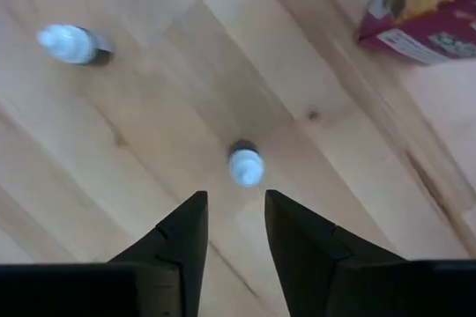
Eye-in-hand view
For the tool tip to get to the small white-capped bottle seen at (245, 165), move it 0 cm right, 0 cm up and 3 cm forward.
